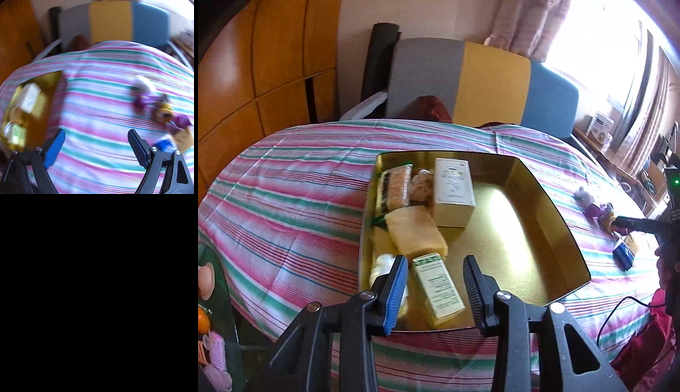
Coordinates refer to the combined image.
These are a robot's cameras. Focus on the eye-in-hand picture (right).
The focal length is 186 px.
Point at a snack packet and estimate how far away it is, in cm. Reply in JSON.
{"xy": [397, 188], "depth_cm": 26.7}
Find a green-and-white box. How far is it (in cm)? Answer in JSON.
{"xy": [437, 286], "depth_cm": 17.6}
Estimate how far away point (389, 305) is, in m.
0.074
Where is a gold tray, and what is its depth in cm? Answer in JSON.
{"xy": [553, 211], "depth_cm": 25.1}
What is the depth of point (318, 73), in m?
0.745
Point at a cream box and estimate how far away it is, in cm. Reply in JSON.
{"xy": [453, 187], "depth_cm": 24.8}
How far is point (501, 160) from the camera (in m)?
0.345
